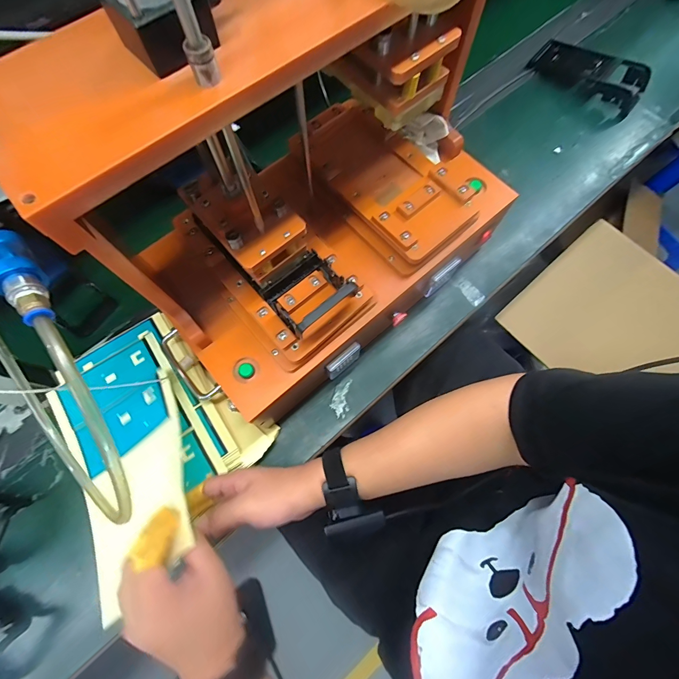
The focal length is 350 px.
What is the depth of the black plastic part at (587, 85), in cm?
68.3
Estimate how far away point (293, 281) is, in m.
0.344
